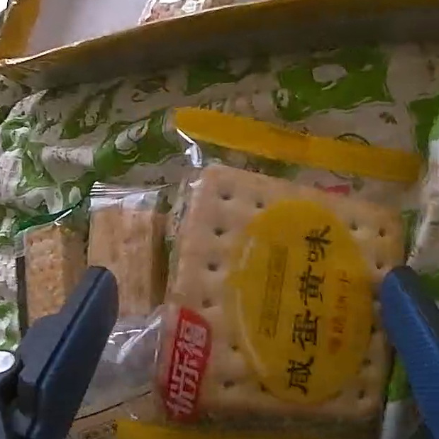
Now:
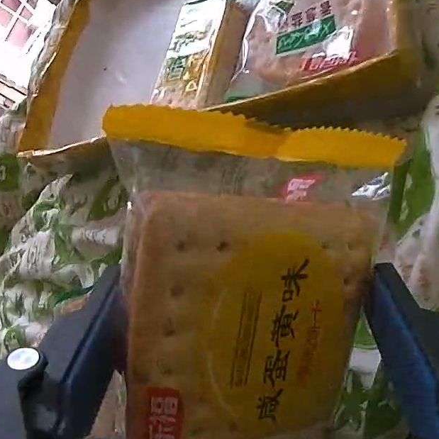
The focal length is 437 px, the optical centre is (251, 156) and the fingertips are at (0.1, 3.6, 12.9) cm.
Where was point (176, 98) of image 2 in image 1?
[176, 4]
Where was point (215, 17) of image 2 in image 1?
out of view
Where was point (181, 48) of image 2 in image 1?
out of view
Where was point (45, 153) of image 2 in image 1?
[19, 61]
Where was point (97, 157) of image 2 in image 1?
[77, 69]
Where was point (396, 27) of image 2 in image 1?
out of view
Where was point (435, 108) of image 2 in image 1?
out of view
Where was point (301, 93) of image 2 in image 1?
[326, 0]
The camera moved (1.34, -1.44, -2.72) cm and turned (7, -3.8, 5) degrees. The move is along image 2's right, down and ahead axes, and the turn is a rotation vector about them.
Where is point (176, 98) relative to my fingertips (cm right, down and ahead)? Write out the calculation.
Match in image 1: (176, 4)
Lens distortion: too large to triangulate
Depth by eye ≈ 24.5 cm
Right of the camera = (x - centre x) · depth / focal length = (176 - 251) · 24.5 / 437 = -4.2 cm
Down from the camera = (y - centre y) · depth / focal length = (98 - 156) · 24.5 / 437 = -3.3 cm
Offset = (right, down, depth) - fingertips = (-4.2, -3.3, 24.5) - (0.1, 3.6, 12.9) = (-4.3, -6.9, 11.6) cm
Is that point where the fingertips would close? no
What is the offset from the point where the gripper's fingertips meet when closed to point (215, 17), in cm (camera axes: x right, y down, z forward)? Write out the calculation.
Match in image 1: out of view, so can't triangulate
Depth by eye ≈ 25.4 cm
Right of the camera ≈ -2.1 cm
Down from the camera ≈ -8.4 cm
Offset = (right, down, depth) - fingertips = (-2.1, -8.4, 25.4) - (0.1, 3.6, 12.9) = (-2.2, -12.0, 12.5) cm
Is that point where the fingertips would close? no
